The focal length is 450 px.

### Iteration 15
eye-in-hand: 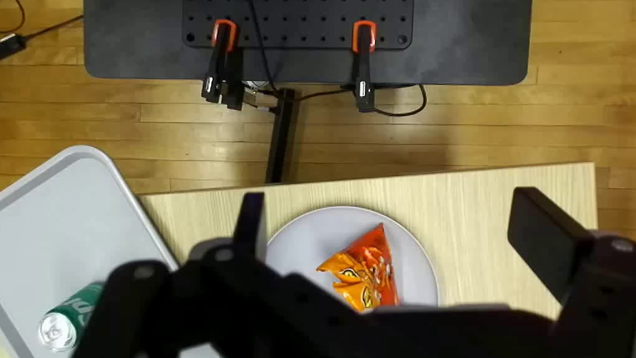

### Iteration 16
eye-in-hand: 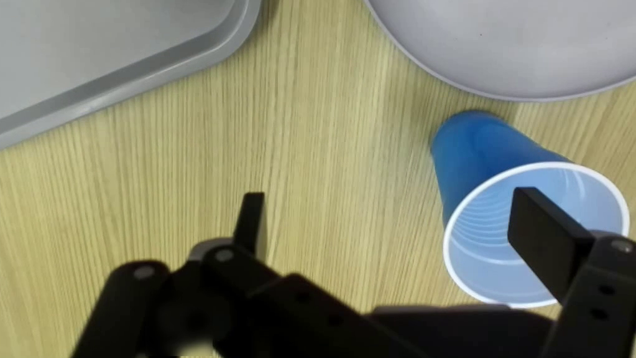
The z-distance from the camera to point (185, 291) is 106 millimetres.
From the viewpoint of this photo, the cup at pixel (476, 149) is 271 millimetres away.
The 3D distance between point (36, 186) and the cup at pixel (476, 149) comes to 350 millimetres.
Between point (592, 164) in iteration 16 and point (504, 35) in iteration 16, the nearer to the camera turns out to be point (504, 35) in iteration 16.
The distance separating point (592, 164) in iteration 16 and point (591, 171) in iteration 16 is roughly 149 millimetres.
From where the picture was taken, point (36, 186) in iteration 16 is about 378 millimetres away.
